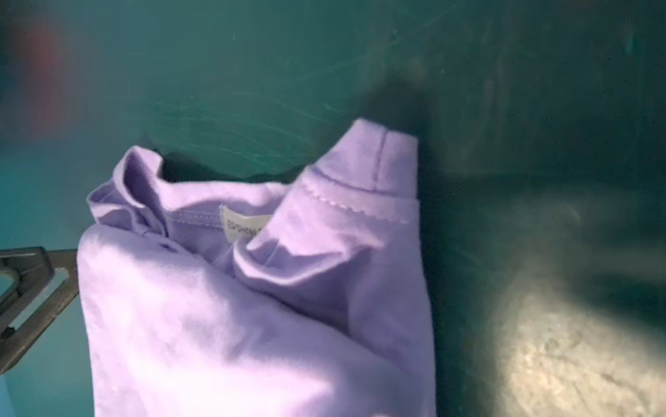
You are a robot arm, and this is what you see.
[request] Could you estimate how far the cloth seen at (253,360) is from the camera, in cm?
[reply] 13.6 centimeters
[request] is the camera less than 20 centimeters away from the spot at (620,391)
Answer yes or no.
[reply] yes
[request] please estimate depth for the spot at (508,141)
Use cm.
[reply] 10.7 centimeters
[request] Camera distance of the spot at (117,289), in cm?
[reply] 19.6 centimeters
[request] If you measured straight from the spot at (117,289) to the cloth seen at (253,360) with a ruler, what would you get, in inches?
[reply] 3.6 inches
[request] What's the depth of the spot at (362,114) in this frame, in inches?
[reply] 5.2 inches
